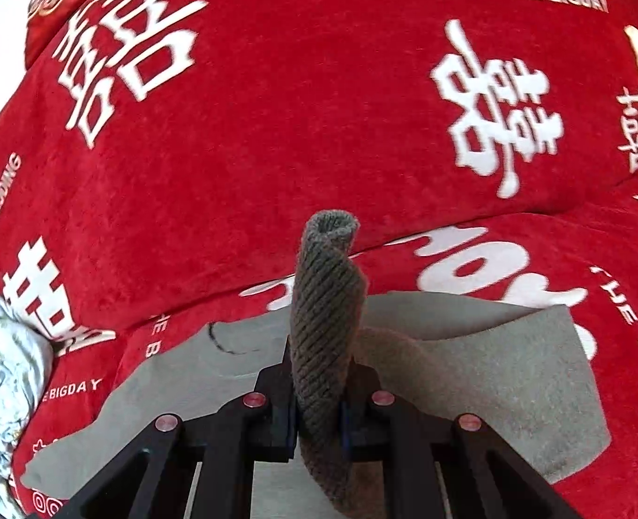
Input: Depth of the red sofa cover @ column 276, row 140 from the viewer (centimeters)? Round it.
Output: 27 centimeters
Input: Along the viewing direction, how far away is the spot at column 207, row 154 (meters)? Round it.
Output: 0.27 meters
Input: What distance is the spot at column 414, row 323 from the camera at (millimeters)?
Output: 260 millimeters
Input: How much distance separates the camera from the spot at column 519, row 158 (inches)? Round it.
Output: 10 inches
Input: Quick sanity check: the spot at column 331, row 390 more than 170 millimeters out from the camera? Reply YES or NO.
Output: NO
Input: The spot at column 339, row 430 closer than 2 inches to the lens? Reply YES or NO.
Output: NO
